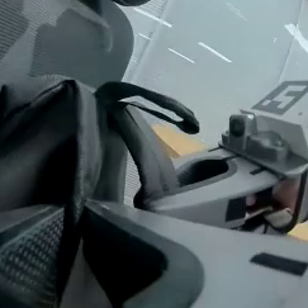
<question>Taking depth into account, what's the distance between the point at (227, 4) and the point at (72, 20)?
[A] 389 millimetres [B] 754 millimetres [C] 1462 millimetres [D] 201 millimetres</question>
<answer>C</answer>
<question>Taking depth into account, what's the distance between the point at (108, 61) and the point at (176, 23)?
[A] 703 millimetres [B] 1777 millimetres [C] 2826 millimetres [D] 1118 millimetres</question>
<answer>D</answer>
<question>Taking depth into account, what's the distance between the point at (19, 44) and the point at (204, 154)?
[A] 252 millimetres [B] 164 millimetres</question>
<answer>A</answer>
